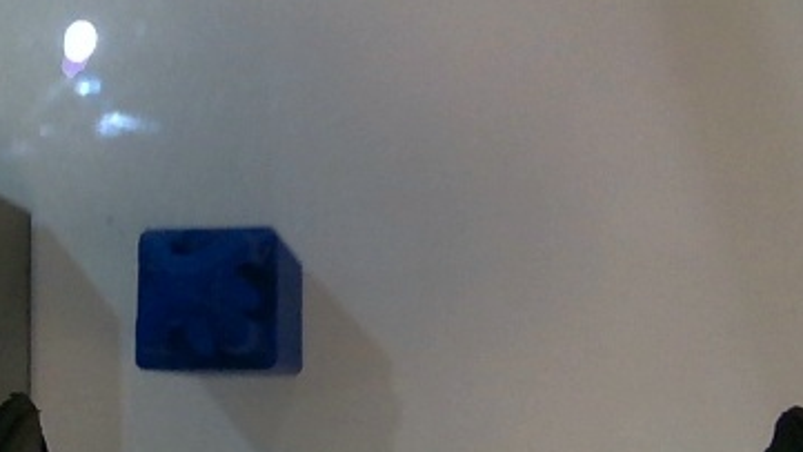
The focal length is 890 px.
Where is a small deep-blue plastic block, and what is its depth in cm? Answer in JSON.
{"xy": [216, 297], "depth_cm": 27.8}
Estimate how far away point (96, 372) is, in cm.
35.2
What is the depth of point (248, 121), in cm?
37.3
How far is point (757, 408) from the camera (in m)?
0.332
